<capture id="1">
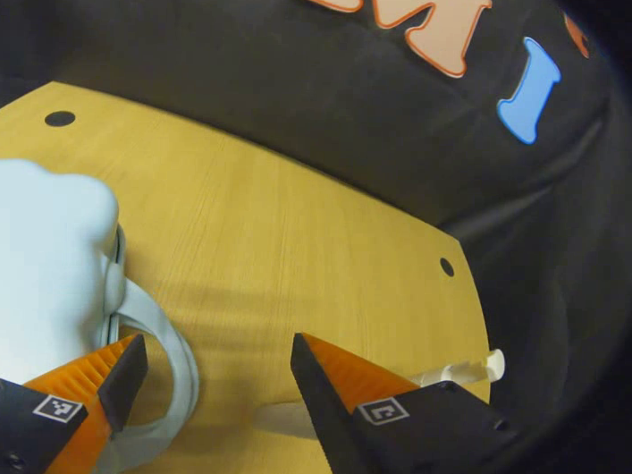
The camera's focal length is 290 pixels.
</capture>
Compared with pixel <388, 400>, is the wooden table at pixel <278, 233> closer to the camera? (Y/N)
N
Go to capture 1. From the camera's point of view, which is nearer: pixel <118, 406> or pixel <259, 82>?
That would be pixel <118, 406>.
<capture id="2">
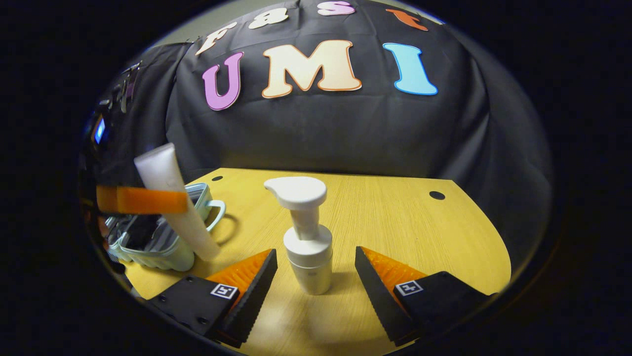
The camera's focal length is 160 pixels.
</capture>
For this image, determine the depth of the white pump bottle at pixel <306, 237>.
The camera is 12.0 centimeters from the white pump bottle at pixel <306, 237>.
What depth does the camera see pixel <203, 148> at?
Roughly 68.4 centimeters.
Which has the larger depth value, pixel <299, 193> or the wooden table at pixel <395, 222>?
The wooden table at pixel <395, 222> lies farther out.
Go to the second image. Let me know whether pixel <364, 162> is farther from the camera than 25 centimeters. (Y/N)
Y
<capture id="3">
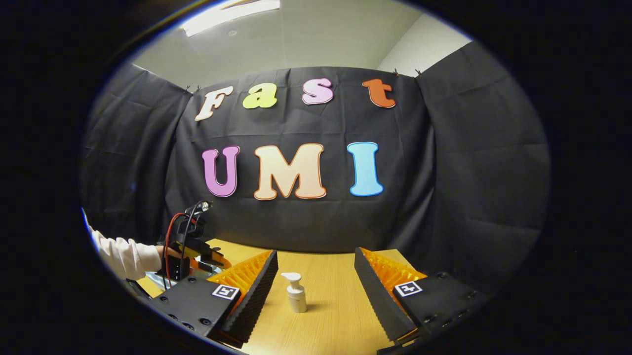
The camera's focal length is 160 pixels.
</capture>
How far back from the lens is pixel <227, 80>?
Around 100.2 centimeters.
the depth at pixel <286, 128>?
Around 83.4 centimeters.
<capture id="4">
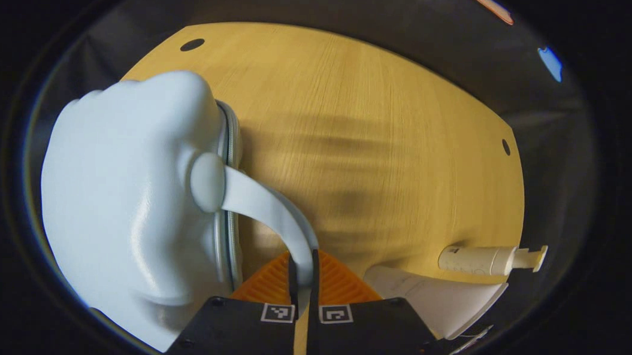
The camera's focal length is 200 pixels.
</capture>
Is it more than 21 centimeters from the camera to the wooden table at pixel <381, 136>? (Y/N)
Y
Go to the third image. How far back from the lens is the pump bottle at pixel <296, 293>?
Its depth is about 30.3 centimeters.
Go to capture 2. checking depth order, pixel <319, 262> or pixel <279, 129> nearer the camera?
Pixel <319, 262>.
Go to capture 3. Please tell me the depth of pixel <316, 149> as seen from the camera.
Depth: 79.8 centimeters.
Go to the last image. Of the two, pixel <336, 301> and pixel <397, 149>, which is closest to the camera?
Pixel <336, 301> is closer to the camera.
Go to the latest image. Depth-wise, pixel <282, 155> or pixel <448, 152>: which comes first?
Going with pixel <282, 155>.
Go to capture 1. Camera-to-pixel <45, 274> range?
About 8.5 centimeters from the camera.
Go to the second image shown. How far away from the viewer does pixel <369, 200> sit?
Maybe 40.7 centimeters.
